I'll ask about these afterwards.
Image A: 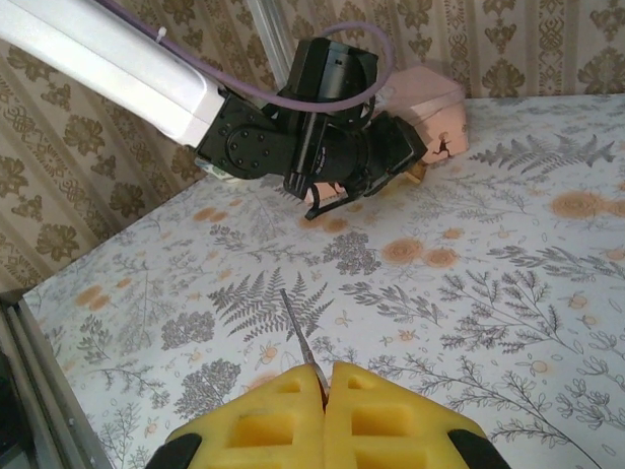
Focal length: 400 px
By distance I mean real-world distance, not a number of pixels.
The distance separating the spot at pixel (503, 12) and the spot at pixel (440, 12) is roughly 0.10 m.
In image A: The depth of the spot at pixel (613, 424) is 0.22 m.
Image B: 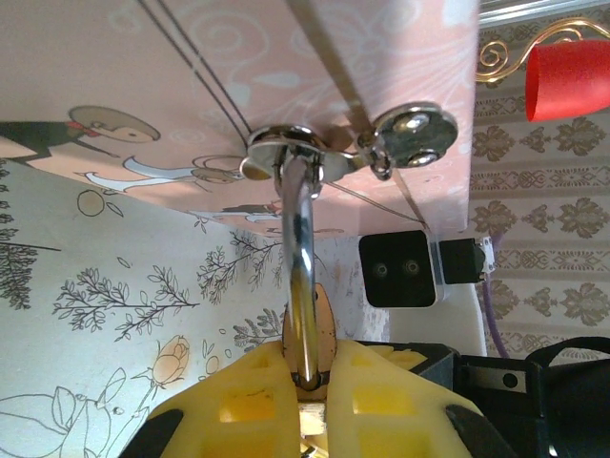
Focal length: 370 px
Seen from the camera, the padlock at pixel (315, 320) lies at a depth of 0.08 m.
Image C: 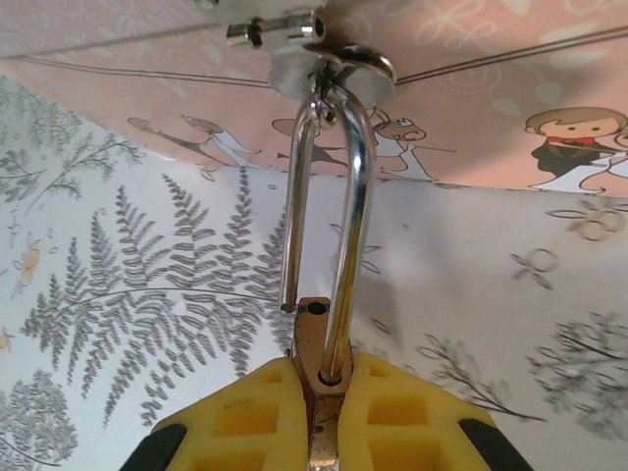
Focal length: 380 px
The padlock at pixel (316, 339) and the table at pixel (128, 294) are 0.10 m apart.
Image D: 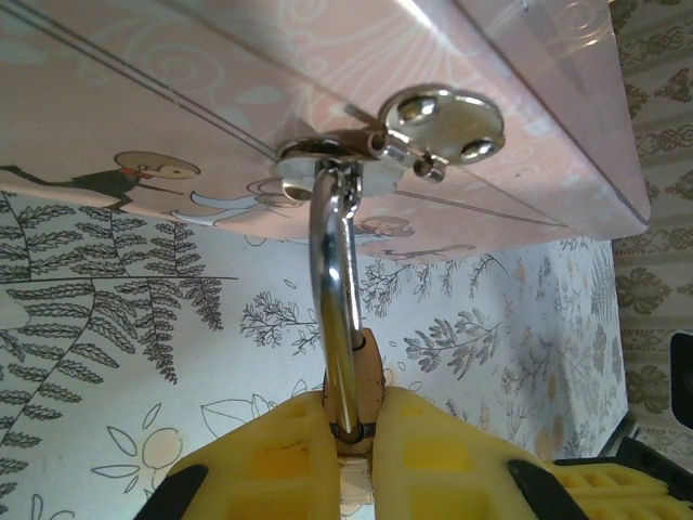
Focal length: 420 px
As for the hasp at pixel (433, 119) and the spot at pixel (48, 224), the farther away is the spot at pixel (48, 224).
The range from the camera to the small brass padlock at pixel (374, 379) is 0.09 m.
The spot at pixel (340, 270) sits 0.07 m from the camera.
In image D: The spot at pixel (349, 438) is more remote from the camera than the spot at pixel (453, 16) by 0.04 m.
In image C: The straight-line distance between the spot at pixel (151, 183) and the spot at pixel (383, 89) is 0.13 m.
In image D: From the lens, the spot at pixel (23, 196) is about 0.09 m away.
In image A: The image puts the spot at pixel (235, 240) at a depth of 0.54 m.
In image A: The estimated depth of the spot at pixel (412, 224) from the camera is 0.44 m.
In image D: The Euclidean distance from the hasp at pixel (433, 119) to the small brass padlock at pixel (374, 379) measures 0.05 m.
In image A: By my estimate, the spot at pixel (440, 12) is 0.64 m from the camera.
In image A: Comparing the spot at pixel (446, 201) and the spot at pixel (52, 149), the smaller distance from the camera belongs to the spot at pixel (446, 201).
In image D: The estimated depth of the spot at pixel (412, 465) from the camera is 0.07 m.
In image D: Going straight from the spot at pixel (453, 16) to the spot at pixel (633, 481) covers 0.19 m.
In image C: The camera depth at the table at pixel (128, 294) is 0.16 m.
